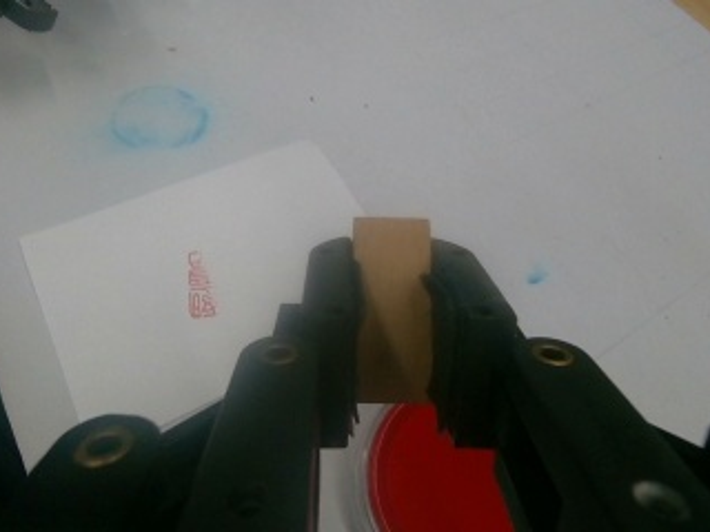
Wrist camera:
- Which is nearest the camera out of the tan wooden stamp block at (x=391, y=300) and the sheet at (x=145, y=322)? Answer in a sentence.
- The tan wooden stamp block is the nearer one.
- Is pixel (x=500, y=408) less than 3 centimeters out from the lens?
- no
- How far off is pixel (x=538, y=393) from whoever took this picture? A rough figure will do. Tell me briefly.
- Around 6 centimeters.
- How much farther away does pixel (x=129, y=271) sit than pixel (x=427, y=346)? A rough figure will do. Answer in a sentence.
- Pixel (x=129, y=271) is farther by 11 centimeters.
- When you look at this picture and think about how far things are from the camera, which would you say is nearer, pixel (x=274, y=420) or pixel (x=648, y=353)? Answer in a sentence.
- Pixel (x=274, y=420) is closer.
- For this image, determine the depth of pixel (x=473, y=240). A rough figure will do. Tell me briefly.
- Roughly 24 centimeters.
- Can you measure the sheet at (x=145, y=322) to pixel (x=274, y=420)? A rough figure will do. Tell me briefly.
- Around 16 centimeters.
